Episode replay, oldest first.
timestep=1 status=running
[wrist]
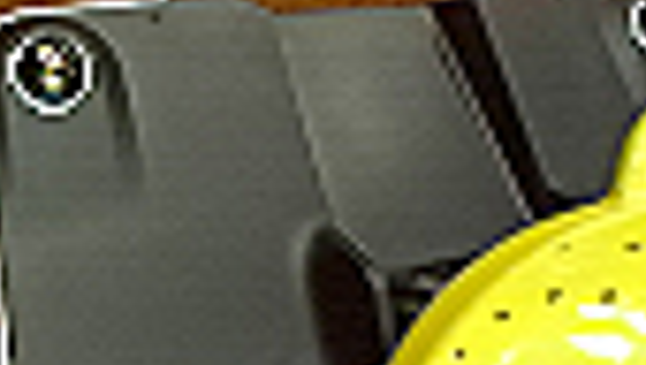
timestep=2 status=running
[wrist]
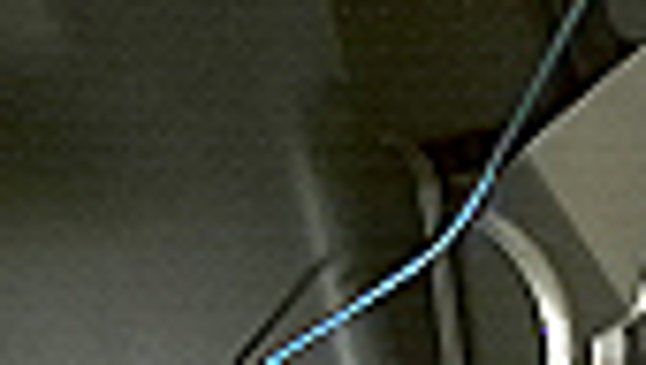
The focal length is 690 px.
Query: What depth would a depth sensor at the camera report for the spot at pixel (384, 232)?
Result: Around 31.2 cm
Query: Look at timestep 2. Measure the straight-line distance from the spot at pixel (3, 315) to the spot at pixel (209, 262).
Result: Around 8.7 cm
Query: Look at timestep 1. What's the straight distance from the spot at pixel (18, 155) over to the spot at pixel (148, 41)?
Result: Around 12.7 cm
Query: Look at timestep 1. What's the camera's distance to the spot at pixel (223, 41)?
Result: Around 50.7 cm
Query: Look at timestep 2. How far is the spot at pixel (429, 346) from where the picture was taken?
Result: Around 30.7 cm
